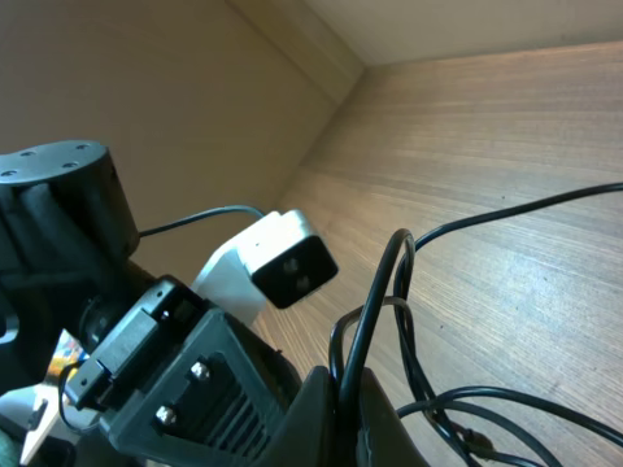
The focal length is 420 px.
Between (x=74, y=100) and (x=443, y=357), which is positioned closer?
(x=443, y=357)

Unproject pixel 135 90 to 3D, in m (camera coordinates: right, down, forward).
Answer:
(-0.318, -0.262, 0.791)

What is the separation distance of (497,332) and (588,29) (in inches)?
15.36

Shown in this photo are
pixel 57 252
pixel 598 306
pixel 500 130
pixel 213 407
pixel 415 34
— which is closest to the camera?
pixel 213 407

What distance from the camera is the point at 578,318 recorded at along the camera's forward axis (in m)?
0.348

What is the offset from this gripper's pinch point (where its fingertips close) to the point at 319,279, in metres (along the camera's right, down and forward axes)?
(-0.002, -0.008, 0.146)

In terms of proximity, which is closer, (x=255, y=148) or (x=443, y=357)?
(x=443, y=357)

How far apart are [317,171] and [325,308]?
13.78 inches

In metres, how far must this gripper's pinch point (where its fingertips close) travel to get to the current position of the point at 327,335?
0.515

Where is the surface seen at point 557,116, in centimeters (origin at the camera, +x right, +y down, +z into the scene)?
(29.0, -13.9, 47.1)

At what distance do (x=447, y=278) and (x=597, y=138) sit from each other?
0.716ft

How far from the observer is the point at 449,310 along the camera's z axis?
18.00 inches

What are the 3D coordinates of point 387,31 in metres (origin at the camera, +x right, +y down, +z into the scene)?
(0.142, -0.375, 0.769)

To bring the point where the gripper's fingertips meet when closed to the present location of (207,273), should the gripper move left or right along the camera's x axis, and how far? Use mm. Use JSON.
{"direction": "left", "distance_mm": 63}

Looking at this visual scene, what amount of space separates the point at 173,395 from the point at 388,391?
34.1 centimetres

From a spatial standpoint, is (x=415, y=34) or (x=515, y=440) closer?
(x=515, y=440)

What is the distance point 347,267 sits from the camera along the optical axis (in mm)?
641

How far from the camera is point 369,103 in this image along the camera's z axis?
0.858 meters

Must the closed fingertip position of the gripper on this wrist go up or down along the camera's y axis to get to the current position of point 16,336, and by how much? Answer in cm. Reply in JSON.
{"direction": "down", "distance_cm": 2.1}

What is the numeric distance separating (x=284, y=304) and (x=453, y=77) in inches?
22.98

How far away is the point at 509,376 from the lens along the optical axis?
1.214 feet

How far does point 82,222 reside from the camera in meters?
0.223

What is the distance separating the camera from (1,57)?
0.706 meters

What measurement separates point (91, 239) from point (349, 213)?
51.6cm

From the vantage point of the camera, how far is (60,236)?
0.712ft

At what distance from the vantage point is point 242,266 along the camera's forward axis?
23.0cm

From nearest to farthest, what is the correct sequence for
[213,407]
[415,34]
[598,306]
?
[213,407] < [598,306] < [415,34]
